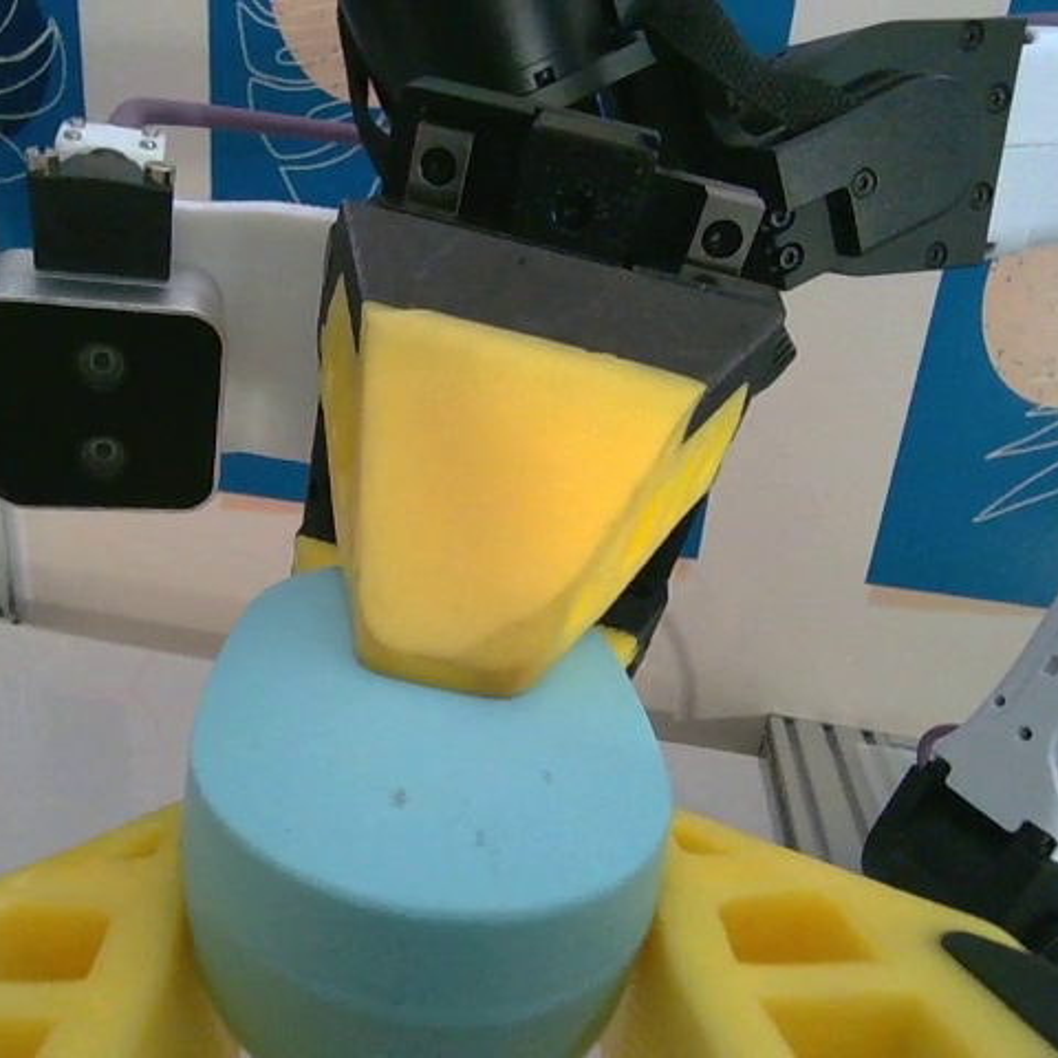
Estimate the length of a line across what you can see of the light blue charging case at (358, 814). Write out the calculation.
Physical size ≈ 3.9 cm
Endpoints: (184, 814), (671, 814)
Size in the image = 671 - 184 = 487 px
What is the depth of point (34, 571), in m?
0.866
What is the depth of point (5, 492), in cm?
15.5
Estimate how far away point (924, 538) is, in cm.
63.7
